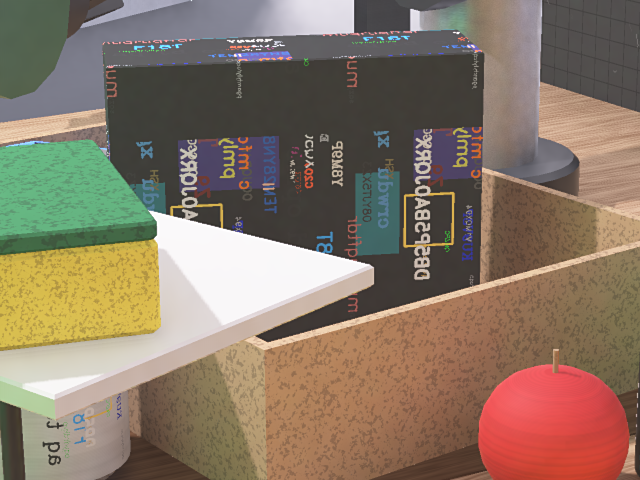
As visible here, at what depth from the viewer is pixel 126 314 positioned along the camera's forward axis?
0.550 meters

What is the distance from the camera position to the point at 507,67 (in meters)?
1.147

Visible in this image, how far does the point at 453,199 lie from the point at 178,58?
0.519ft

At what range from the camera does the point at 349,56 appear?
2.957ft

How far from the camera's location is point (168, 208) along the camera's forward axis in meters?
0.910

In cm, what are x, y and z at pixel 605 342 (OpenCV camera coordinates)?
(13.9, 5.0, 87.8)

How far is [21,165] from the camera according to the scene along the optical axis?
60.6cm

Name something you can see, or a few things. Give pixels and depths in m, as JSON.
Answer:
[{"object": "box", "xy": [313, 150], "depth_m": 0.911}]

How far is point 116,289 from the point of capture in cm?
54.7

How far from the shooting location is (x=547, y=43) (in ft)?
5.067

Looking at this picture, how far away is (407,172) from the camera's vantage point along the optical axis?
92.2cm

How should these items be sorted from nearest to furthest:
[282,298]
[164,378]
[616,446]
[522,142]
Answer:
[282,298] < [616,446] < [164,378] < [522,142]

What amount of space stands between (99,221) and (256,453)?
0.248m

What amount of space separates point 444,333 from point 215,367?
0.346 ft

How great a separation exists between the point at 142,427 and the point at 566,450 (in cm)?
21.1

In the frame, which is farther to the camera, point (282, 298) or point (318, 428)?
point (318, 428)

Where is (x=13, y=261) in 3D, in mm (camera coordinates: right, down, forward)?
(-91, 6, 534)

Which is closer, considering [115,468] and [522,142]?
[115,468]
